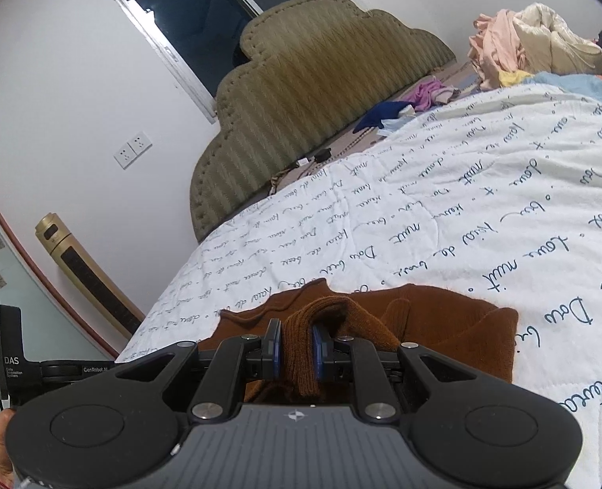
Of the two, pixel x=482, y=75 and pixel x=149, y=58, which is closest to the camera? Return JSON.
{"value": "pixel x=482, y=75"}
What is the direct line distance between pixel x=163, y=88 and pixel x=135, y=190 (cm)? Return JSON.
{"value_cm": 50.6}
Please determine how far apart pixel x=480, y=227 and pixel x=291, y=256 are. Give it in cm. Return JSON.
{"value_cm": 30.0}
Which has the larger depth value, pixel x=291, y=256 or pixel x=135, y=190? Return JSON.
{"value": "pixel x=135, y=190"}
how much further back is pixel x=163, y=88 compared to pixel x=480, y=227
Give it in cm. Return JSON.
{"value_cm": 87.4}
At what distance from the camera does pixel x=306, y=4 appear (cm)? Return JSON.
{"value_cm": 124.7}
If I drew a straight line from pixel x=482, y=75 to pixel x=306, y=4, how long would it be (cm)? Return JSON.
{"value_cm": 106.7}
